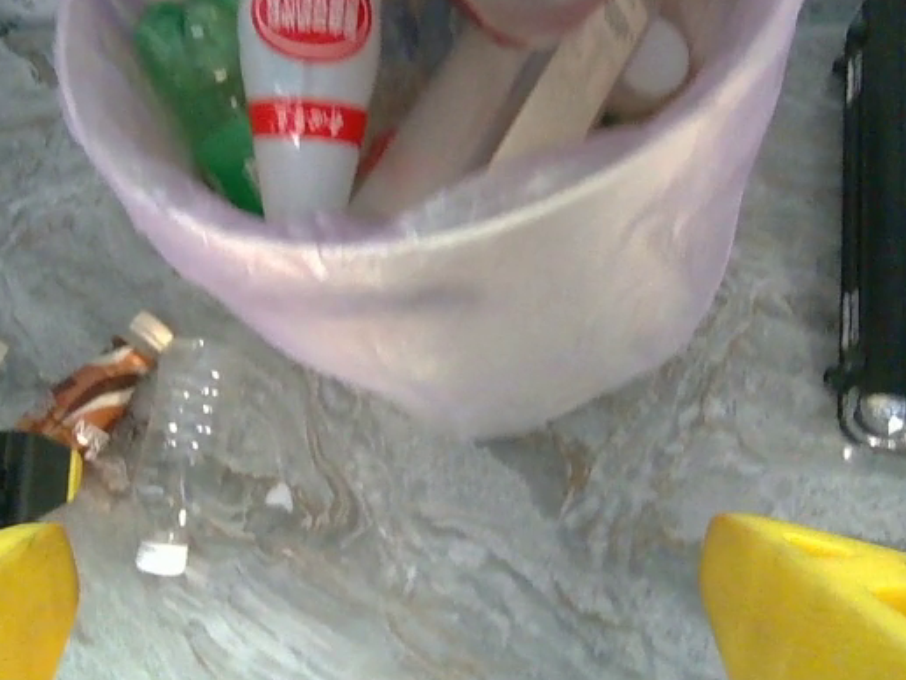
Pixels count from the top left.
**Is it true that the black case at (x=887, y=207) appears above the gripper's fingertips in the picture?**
yes

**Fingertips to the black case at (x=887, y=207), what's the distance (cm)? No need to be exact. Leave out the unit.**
41

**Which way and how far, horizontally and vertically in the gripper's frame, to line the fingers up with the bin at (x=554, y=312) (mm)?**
right by 53; down by 23

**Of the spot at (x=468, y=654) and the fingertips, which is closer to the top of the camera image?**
the fingertips

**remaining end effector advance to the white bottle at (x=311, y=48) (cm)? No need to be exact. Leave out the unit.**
19

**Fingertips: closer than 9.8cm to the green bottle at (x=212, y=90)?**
no

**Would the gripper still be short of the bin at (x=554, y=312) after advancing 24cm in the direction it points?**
no

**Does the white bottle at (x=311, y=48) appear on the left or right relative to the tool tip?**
left

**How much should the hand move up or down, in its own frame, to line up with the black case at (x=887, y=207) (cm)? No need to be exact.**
down by 5

